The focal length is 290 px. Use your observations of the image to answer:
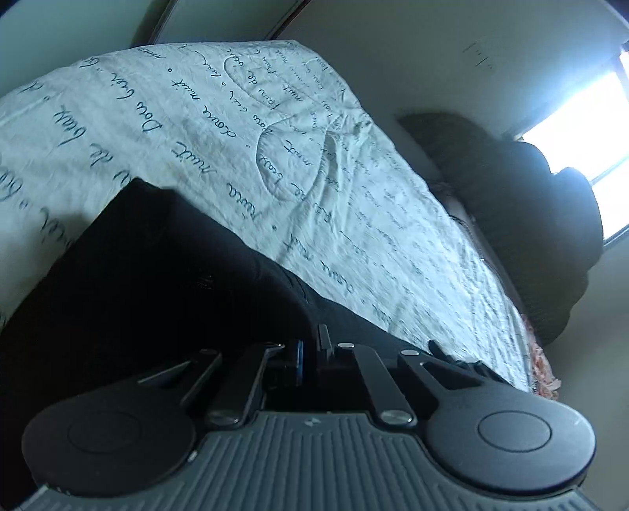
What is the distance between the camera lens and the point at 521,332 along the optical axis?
31.88 inches

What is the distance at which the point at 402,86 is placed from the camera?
1132 mm

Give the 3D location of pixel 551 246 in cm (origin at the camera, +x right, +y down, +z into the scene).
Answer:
(142.9, -10.2, 130.5)

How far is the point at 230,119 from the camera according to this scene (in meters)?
0.280

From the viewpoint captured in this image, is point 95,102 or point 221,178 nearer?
point 95,102

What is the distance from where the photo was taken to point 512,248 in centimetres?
140.1

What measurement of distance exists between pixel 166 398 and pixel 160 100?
25.7cm

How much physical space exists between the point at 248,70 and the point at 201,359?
0.393 metres

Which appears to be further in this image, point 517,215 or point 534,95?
point 517,215

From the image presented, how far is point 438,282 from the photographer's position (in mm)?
494

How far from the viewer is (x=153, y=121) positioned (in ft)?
0.661

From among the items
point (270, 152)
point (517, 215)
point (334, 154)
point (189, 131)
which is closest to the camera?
point (189, 131)

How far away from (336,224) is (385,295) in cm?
10.4

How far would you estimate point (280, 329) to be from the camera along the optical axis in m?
0.148

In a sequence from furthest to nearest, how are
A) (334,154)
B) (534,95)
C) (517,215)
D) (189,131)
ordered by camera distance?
(517,215)
(534,95)
(334,154)
(189,131)

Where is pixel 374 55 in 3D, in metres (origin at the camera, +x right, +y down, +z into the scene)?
(0.290, -0.953, 1.069)

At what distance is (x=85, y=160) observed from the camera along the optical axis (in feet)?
0.479

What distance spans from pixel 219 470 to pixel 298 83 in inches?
20.51

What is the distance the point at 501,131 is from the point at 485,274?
871 mm

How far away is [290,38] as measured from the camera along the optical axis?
3.567 feet

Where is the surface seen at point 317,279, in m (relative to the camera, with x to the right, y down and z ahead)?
(0.006, 0.015, 0.273)

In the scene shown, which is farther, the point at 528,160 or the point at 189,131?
the point at 528,160

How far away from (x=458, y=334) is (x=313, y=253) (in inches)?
13.48
